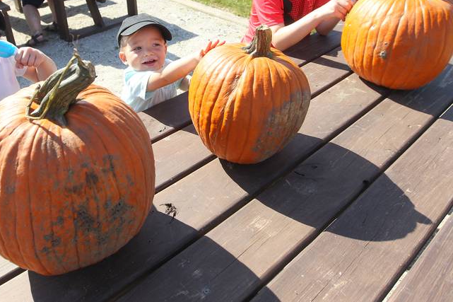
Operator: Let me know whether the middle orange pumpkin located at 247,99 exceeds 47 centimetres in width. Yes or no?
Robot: no
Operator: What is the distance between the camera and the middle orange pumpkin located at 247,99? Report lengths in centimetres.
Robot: 127.3 centimetres
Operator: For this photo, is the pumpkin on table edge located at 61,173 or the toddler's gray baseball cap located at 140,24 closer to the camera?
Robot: the pumpkin on table edge
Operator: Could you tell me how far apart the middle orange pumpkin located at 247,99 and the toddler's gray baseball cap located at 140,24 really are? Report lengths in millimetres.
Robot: 498 millimetres
